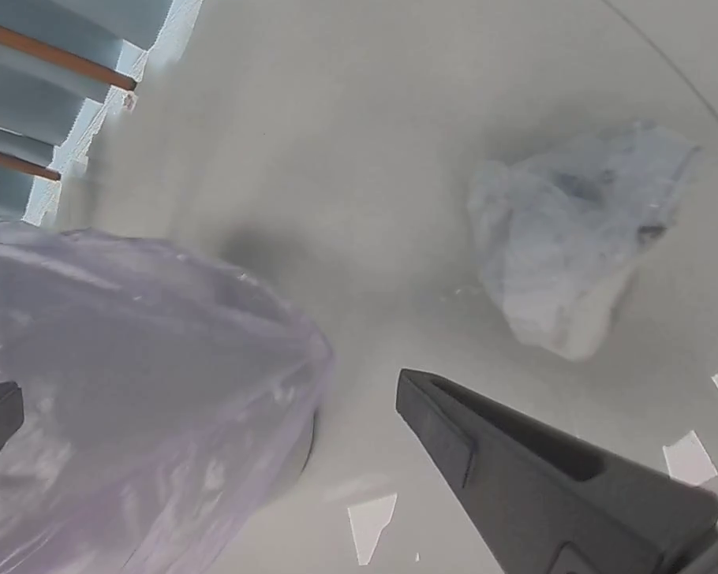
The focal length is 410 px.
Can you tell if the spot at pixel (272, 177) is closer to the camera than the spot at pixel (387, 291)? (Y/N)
N

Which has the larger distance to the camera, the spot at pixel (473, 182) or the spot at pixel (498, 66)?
The spot at pixel (498, 66)

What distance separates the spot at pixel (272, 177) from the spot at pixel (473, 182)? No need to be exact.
Approx. 209 mm

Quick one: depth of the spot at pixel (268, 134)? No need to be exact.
Approx. 380 mm

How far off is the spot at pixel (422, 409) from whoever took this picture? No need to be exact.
Approx. 103 mm

